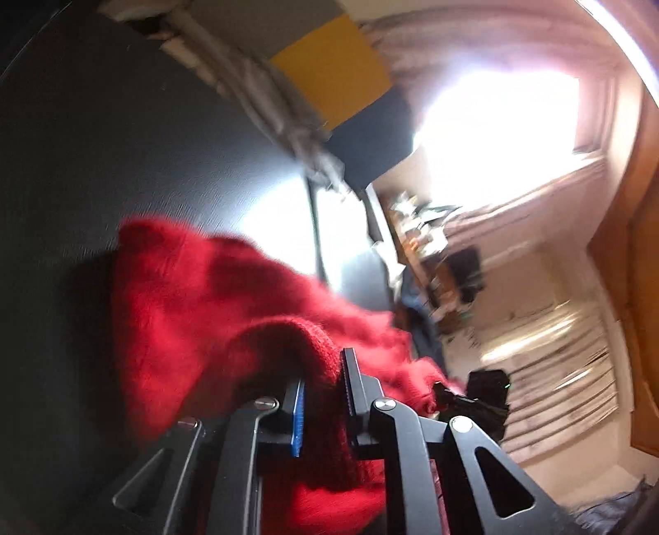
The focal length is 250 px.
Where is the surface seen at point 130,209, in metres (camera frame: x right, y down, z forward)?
(-0.129, -0.051, 0.128)

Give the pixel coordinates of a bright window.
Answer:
(494, 132)

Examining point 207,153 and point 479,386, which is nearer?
point 207,153

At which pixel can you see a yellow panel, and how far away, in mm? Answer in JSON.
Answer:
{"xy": [334, 70], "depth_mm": 660}

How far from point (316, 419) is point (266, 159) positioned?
0.340 metres

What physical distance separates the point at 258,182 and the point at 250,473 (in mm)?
302

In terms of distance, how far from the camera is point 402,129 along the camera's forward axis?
963mm

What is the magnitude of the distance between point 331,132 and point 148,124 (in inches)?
33.84

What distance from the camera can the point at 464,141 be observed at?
1.155 metres

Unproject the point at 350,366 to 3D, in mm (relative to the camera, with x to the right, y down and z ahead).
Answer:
(11, 34, 104)

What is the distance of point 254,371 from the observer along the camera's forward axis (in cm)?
11.0

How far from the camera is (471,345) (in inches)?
106.70

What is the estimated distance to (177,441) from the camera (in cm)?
5.4

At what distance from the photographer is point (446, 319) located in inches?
109.47

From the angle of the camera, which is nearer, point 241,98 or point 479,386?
point 479,386

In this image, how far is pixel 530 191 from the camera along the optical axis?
1.384 m

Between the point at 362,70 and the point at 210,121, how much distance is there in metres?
0.808

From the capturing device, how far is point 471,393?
0.356 meters

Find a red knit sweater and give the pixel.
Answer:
(198, 296)

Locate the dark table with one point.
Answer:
(103, 165)

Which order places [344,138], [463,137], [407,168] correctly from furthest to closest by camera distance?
[407,168] > [463,137] > [344,138]
